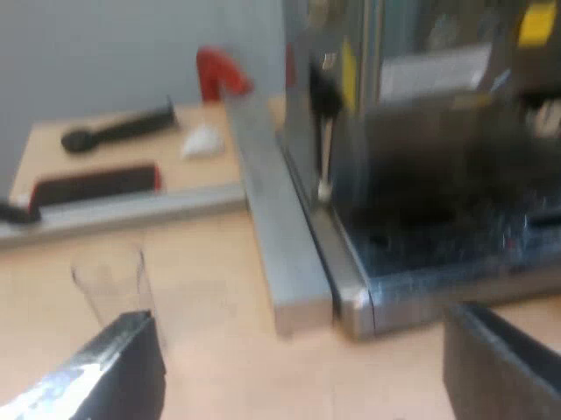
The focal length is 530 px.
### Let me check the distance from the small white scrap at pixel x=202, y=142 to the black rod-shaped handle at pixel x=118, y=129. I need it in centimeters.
roughly 13 cm

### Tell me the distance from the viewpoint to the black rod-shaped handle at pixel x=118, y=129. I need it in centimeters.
Its depth is about 73 cm.

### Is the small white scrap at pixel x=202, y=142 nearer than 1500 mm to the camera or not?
Yep.

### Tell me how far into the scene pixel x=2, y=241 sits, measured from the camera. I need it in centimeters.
Looks like 56 cm.

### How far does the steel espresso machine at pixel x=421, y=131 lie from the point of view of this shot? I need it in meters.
Approximately 0.51 m.

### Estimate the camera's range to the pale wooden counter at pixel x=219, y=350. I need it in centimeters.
47 cm or so.

